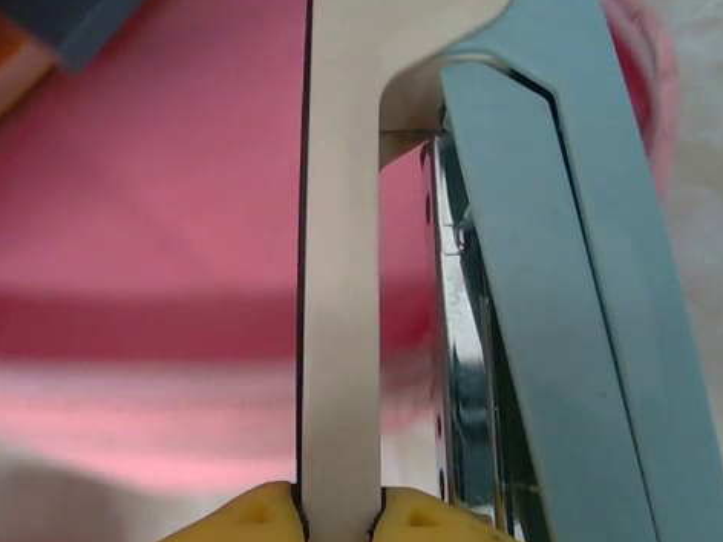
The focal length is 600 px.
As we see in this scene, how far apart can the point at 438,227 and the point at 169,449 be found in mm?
111

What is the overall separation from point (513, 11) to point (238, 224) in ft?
0.50

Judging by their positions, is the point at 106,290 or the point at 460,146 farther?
the point at 106,290

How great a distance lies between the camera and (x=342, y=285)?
0.287 ft

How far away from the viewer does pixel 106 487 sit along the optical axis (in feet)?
0.77

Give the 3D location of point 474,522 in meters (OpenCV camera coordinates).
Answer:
(0.015, 0.033, 0.078)

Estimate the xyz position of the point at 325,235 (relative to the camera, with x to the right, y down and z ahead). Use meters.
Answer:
(-0.005, -0.005, 0.089)

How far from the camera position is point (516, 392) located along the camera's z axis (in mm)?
90

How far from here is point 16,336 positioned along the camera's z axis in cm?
22.3

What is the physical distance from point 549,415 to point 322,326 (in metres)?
0.04

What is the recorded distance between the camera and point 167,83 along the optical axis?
0.25 metres

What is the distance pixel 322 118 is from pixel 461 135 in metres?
0.02

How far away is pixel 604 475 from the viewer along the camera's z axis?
0.285 feet

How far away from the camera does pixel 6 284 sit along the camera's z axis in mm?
229

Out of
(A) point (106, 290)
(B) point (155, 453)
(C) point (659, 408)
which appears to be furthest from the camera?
(A) point (106, 290)

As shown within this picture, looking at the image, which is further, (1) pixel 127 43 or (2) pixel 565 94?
(1) pixel 127 43

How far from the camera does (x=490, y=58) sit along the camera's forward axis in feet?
0.33
